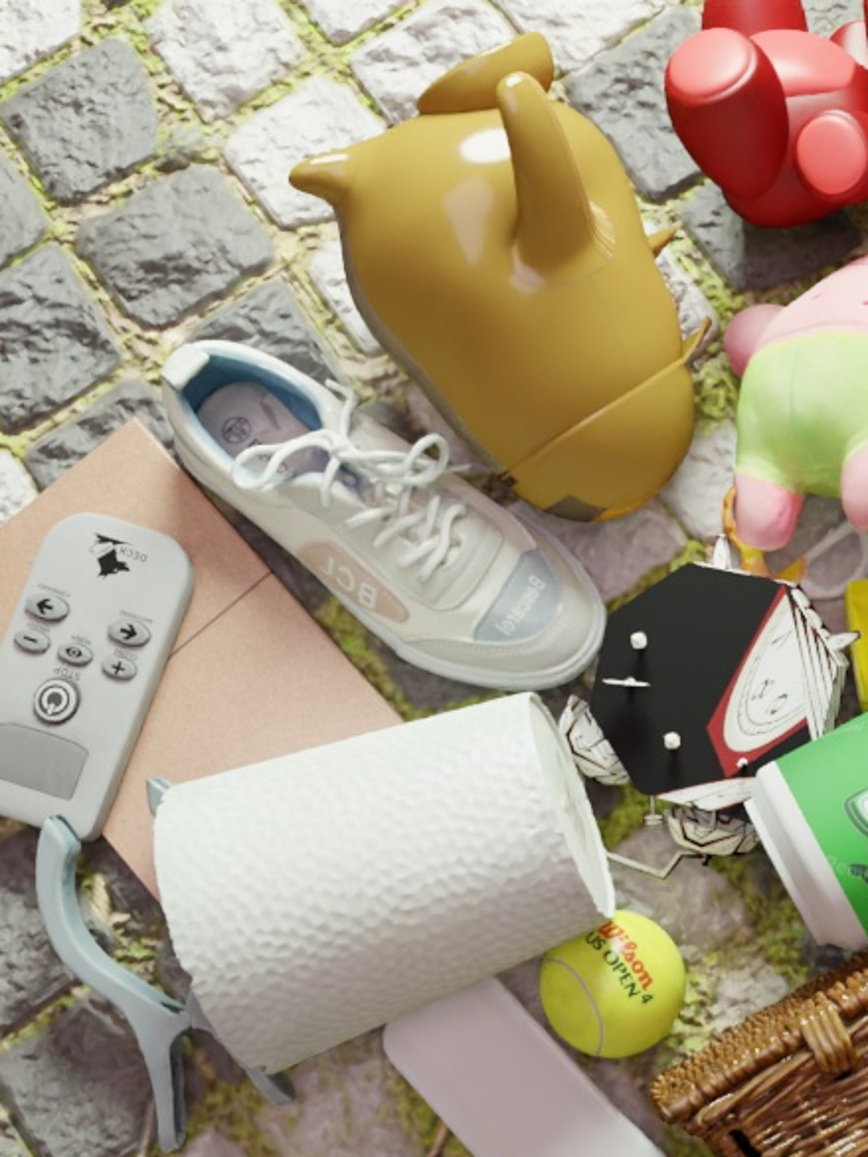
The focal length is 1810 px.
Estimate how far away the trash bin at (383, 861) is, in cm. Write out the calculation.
Opposite edges: (174, 950), (594, 817)
Actual size ≈ 19.0 cm
Size in the image = √((594 − 174)² + (950 − 817)²) = 441 px
Depth = focal length × actual size / size in the image = 1810 × 19.0 / 441 = 78.0 cm
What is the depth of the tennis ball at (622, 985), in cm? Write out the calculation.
Opposite edges: (538, 984), (687, 984)
Actual size ≈ 6.7 cm
Size in the image = 687 − 538 = 149 px
Depth = focal length × actual size / size in the image = 1810 × 6.7 / 149 = 81.4 cm
